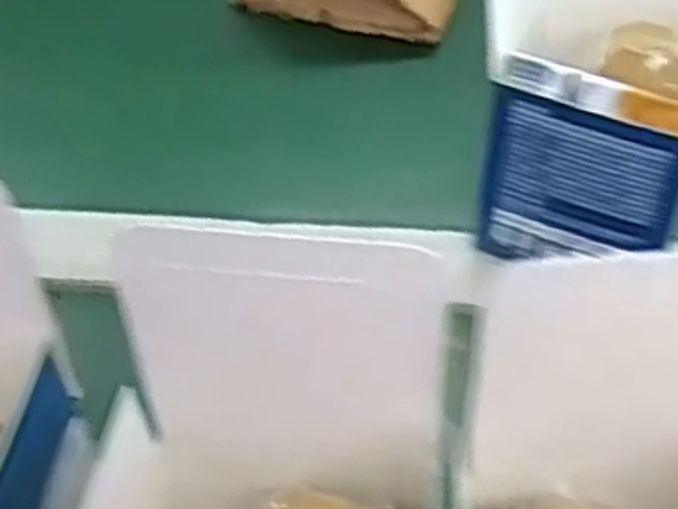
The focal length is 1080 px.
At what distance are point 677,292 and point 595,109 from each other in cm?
15.9

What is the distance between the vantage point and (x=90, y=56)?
4.482 feet

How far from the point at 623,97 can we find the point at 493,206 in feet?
0.257

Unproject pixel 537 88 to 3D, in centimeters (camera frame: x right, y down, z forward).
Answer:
(7.5, -6.3, 40.4)

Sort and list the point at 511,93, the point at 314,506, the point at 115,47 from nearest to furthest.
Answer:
the point at 314,506 → the point at 511,93 → the point at 115,47

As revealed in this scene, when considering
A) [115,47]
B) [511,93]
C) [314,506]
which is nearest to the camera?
[314,506]

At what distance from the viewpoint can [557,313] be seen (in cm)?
25.2

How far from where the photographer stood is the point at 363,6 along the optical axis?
0.574 m

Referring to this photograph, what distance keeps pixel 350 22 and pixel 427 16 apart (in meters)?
0.041

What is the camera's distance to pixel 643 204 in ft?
1.355

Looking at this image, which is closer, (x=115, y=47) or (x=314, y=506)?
(x=314, y=506)

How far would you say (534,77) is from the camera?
1.325 ft

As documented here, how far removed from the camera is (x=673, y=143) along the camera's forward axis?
15.43 inches

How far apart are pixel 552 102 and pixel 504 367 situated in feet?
0.543

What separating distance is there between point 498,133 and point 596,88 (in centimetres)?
4.4

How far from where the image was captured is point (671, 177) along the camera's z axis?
39.8 cm

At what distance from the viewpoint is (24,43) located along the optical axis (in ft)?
4.471

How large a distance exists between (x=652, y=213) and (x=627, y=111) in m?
0.044

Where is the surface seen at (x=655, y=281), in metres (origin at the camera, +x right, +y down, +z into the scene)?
(0.074, 0.006, 0.250)

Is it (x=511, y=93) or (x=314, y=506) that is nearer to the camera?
(x=314, y=506)

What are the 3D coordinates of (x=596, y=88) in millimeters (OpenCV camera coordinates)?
(97, -62, 398)

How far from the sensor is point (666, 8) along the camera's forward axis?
431 millimetres
